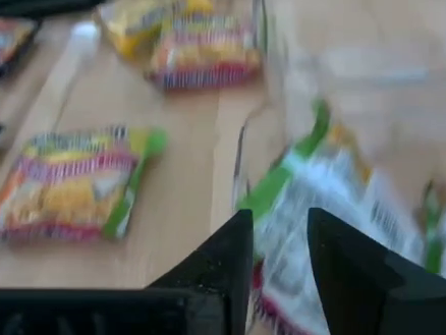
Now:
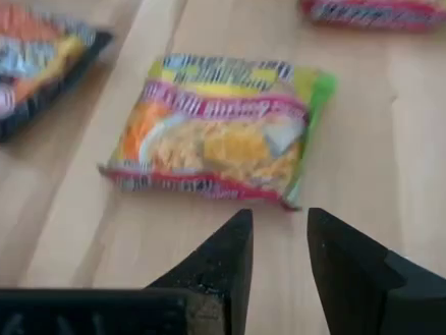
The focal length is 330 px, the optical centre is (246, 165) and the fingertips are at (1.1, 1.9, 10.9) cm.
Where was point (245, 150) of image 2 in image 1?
[75, 199]
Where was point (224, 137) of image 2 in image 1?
[60, 192]
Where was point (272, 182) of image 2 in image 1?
[93, 221]
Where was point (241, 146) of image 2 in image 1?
[72, 196]
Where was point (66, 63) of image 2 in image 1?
out of view
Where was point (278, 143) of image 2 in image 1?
[101, 190]
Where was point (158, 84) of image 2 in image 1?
[23, 159]
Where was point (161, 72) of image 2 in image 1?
[27, 149]
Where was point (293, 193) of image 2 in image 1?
[120, 228]
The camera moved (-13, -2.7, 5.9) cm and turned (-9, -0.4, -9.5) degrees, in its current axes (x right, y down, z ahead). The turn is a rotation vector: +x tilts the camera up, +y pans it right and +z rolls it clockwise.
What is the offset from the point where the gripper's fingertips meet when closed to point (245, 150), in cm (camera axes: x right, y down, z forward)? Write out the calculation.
In image 1: (75, 199)
Lens distortion: small
With the camera's turn undone = (75, 199) rotated by (9, 0.4, 9.5) degrees = (78, 119)
Parallax in x = 78 - 245 = -167 px
Pixels from centre = 78 - 246 = -168 px
Depth = (focal length * move right - pixels from centre * move ahead) / parallax = (330 * (-13) - (-168) * 5.9) / (-167) = (-4290 - (-991.2)) / (-167) = -3298.8 / (-167) = 19.8 cm
Right of the camera = (x - centre x) * depth / focal length = (245 - 246) * 19.8 / 330 = -0.1 cm
Down from the camera = (y - centre y) * depth / focal length = (150 - 165) * 19.8 / 330 = -0.9 cm
From the fingertips = (right, down, depth) - fingertips = (-0.1, -0.9, 19.8) - (1.1, 1.9, 10.9) = (-1.2, -2.8, 8.9) cm
If I closed now, would that point be between the fingertips? no
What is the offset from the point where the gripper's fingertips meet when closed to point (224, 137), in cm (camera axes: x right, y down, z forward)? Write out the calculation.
In image 1: (60, 192)
Lens distortion: small
With the camera's turn undone = (60, 192) rotated by (9, 0.4, 9.5) degrees = (64, 109)
Parallax in x = 64 - 224 = -160 px
Pixels from centre = 64 - 246 = -182 px
Depth = (focal length * move right - pixels from centre * move ahead) / parallax = (330 * (-13) - (-182) * 5.9) / (-160) = (-4290 - (-1073.8)) / (-160) = -3216.2 / (-160) = 20.1 cm
Right of the camera = (x - centre x) * depth / focal length = (224 - 246) * 20.1 / 330 = -1.3 cm
Down from the camera = (y - centre y) * depth / focal length = (137 - 165) * 20.1 / 330 = -1.7 cm
From the fingertips = (right, down, depth) - fingertips = (-1.3, -1.7, 20.1) - (1.1, 1.9, 10.9) = (-2.4, -3.6, 9.2) cm
If I closed now, would that point be between the fingertips? no
